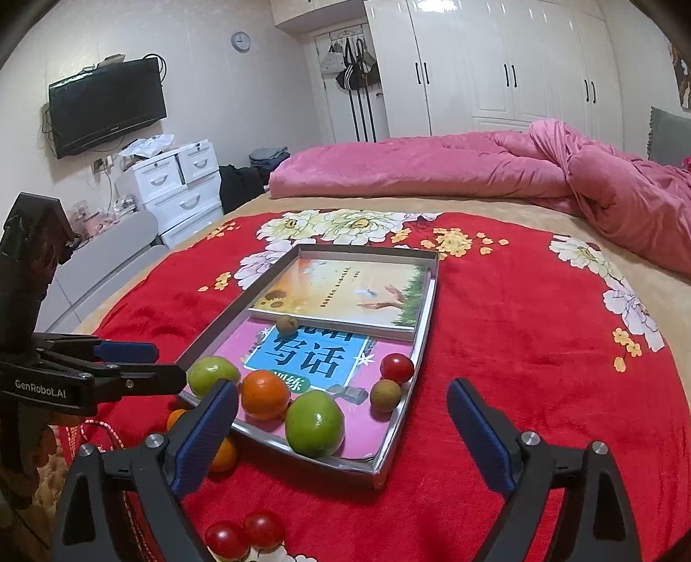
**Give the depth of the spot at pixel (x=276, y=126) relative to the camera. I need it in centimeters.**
about 245.4 cm

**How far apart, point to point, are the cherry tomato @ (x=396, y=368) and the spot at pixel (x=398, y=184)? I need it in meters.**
about 0.593 m

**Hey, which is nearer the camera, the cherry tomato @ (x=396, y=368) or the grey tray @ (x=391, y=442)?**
the grey tray

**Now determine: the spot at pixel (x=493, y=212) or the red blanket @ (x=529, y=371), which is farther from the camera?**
the spot at pixel (x=493, y=212)

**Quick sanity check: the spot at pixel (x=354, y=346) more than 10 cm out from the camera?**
yes

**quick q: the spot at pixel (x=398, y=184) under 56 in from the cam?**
yes

